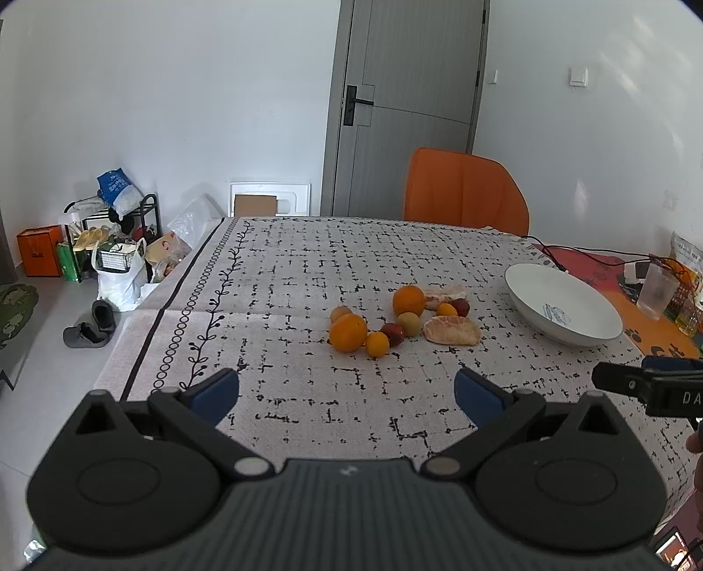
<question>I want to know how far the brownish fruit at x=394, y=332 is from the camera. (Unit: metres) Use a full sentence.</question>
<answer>The brownish fruit at x=394, y=332 appears at a camera distance of 0.328 metres.</answer>
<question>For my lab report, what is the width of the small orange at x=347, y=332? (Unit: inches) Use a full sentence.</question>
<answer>The breadth of the small orange at x=347, y=332 is about 1.4 inches.</answer>
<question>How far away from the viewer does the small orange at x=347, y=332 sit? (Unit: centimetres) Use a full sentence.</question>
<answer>Along the camera's viewing axis, the small orange at x=347, y=332 is 31.0 centimetres out.</answer>
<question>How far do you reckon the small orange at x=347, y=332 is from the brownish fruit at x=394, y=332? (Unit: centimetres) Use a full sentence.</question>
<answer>The direct distance between the small orange at x=347, y=332 and the brownish fruit at x=394, y=332 works out to 5.1 centimetres.</answer>
